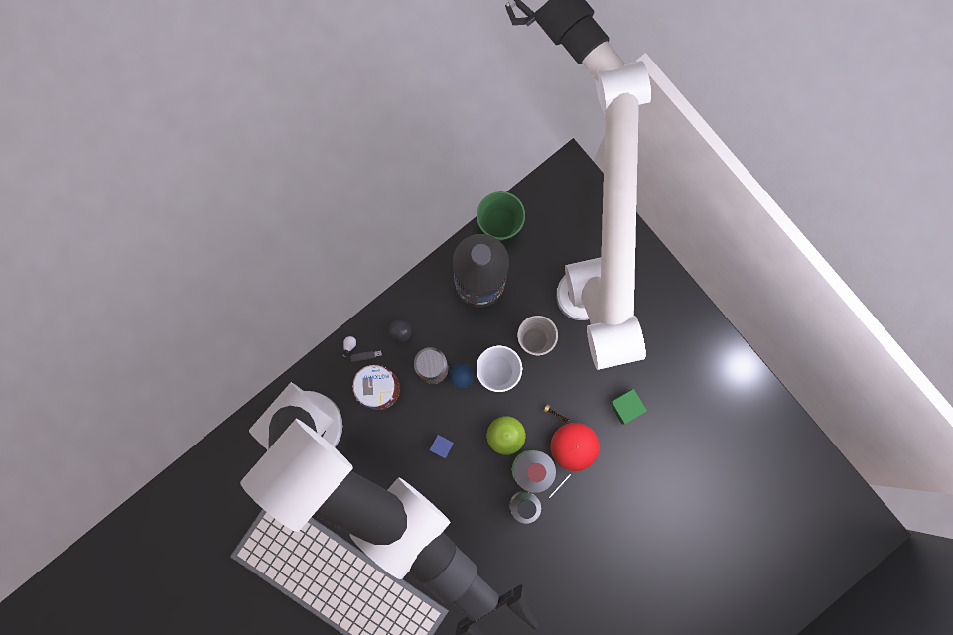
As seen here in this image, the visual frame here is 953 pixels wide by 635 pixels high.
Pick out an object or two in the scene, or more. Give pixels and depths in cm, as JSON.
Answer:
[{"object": "bottle", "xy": [479, 270], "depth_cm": 174.2}]

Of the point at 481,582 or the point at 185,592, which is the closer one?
the point at 481,582

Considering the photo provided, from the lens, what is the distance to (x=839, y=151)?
2796 mm

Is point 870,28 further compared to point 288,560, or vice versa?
point 870,28

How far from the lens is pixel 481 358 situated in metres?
1.93

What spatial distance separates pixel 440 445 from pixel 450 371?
0.418ft

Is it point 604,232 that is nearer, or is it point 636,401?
point 604,232

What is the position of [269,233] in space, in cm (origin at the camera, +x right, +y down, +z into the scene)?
(-49.6, -20.1, 277.1)

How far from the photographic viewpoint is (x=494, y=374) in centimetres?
200.0

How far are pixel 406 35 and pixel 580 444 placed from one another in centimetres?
132.2

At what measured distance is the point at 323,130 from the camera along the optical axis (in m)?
2.80

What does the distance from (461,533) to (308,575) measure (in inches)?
10.52

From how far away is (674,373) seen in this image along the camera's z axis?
2.00 metres

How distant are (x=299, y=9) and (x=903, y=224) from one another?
155.4 cm

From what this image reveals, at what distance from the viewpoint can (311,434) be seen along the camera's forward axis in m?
1.35

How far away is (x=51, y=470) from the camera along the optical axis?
2710 millimetres

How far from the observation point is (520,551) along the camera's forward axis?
1.97 metres

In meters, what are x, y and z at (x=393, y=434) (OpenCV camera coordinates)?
(-0.143, 0.201, 1.992)
